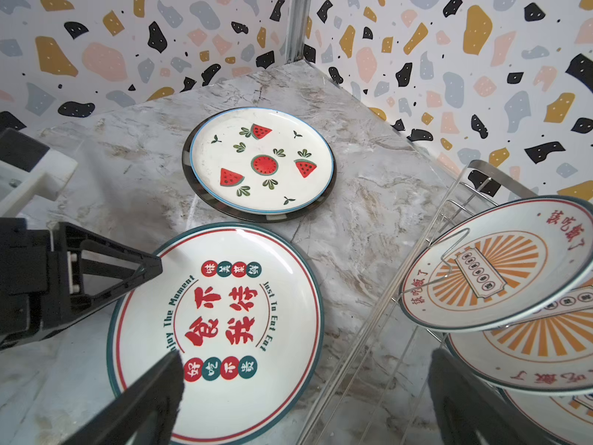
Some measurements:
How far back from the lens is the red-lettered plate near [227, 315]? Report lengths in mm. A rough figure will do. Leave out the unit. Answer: 267
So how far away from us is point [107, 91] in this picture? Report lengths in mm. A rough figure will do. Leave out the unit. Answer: 454
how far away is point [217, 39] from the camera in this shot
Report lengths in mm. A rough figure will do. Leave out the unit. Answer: 519
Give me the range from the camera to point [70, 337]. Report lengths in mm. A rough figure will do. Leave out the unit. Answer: 242
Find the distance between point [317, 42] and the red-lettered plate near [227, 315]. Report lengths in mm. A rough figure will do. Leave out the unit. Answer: 616
